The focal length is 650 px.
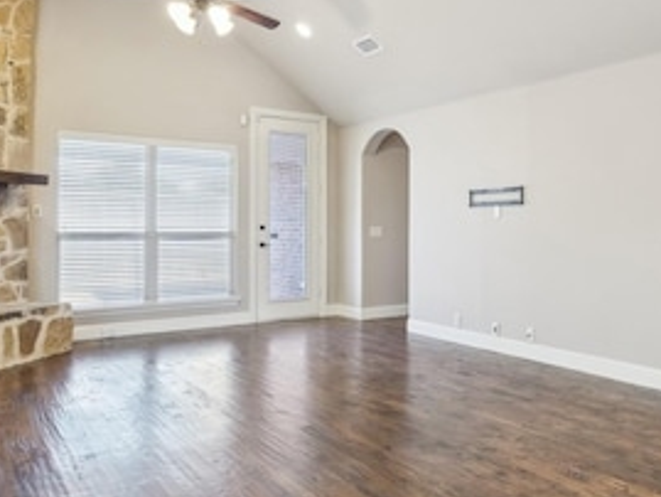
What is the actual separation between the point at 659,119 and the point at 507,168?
171 centimetres

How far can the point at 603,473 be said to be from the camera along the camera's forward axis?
3.12 meters

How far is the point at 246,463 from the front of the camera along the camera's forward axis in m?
3.55

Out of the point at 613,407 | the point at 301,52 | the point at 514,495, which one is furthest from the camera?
the point at 301,52

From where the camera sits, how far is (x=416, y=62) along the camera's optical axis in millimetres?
6391

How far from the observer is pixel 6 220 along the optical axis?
264 inches

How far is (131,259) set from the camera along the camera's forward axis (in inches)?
298

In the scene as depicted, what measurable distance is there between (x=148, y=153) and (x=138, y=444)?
432 cm

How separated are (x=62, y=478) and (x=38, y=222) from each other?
4.15 meters

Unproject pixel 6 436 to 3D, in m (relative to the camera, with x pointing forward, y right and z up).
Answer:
(4.24, -1.85, -1.11)

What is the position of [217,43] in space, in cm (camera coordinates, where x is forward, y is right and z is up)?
(792, -123, 242)

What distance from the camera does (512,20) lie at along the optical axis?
5072 mm

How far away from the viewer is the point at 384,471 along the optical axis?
3.33 m

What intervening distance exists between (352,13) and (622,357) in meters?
3.99

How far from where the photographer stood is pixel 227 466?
3532 millimetres

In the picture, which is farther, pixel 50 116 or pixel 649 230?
pixel 50 116

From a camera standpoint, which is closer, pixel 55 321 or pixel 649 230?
pixel 649 230

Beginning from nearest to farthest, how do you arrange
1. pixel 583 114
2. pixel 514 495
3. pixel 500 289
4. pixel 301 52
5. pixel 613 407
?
pixel 514 495 < pixel 613 407 < pixel 583 114 < pixel 500 289 < pixel 301 52

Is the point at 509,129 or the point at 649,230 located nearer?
the point at 649,230

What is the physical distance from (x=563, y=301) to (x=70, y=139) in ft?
17.2

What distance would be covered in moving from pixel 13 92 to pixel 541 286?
17.5 ft

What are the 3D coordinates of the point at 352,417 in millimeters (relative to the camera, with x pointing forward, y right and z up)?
(4278, 188, -1093)

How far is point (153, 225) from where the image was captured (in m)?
7.68
